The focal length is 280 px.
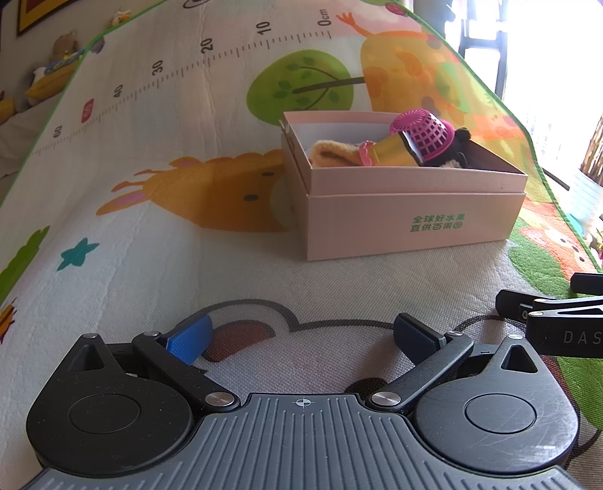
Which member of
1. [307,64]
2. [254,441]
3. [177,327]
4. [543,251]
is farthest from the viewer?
[307,64]

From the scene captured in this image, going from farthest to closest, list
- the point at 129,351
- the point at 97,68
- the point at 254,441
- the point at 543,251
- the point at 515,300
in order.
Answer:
1. the point at 97,68
2. the point at 543,251
3. the point at 515,300
4. the point at 129,351
5. the point at 254,441

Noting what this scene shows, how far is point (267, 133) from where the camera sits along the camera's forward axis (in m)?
0.389

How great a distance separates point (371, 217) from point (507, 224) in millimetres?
144

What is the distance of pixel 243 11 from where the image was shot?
1.181 feet

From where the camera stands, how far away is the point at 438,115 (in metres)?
0.378

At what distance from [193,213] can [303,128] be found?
0.155 metres

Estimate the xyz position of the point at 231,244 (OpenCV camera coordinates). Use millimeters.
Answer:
(-56, -4, 216)

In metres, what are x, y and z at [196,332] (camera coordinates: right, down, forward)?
(-0.050, 0.039, 0.122)

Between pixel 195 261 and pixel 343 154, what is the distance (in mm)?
155

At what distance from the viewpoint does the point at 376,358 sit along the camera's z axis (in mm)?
141

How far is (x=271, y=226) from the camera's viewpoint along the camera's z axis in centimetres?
23.7

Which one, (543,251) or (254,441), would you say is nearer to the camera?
(254,441)

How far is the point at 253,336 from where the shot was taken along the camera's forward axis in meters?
0.152

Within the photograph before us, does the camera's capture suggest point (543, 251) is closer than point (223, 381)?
No

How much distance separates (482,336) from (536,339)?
0.042 m

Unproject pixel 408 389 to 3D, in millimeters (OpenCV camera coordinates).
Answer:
(28, 37, 65)

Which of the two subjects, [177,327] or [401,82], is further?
[401,82]

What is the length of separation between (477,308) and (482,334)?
0.022 metres

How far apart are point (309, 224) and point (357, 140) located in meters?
0.182

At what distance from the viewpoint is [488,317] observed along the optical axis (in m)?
0.157

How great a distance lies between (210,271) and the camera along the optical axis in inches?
7.57

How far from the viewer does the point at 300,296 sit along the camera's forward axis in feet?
0.577
